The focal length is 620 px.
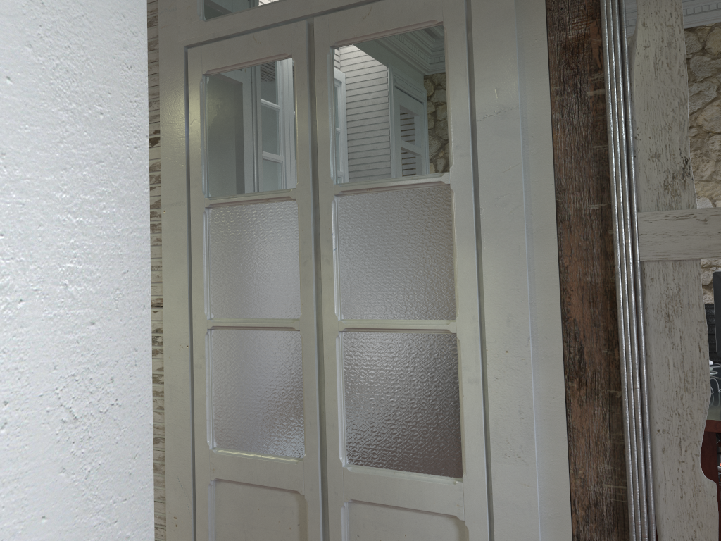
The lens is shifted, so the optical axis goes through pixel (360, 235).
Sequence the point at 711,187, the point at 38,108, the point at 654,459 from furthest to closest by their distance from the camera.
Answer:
the point at 711,187 > the point at 654,459 > the point at 38,108

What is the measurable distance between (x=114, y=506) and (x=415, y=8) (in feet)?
5.54

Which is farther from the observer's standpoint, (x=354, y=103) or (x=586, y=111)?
(x=354, y=103)

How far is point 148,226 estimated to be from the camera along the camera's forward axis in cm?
37

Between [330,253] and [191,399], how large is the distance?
744 millimetres

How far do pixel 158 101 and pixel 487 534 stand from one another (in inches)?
69.7

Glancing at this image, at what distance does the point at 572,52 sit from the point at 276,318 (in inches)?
45.9

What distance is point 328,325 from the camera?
189cm

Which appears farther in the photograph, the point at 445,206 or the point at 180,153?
the point at 180,153

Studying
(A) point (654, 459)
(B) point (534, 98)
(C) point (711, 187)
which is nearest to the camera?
(A) point (654, 459)

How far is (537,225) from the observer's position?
1631 mm

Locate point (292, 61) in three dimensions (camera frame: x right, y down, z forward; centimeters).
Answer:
(-22, -56, 200)

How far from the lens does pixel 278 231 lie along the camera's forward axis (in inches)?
78.8

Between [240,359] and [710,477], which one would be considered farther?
[710,477]

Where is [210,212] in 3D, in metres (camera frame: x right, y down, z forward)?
(-0.51, -0.08, 2.13)

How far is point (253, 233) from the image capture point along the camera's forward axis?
205 cm

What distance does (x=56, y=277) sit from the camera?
31 cm

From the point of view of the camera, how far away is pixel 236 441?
6.72 ft

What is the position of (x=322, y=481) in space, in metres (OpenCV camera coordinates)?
(-0.12, 0.75, 1.90)

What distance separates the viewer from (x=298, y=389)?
1.95 meters

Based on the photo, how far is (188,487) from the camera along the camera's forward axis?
2.12m

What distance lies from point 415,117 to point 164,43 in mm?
1029

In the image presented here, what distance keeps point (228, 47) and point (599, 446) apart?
1.65m
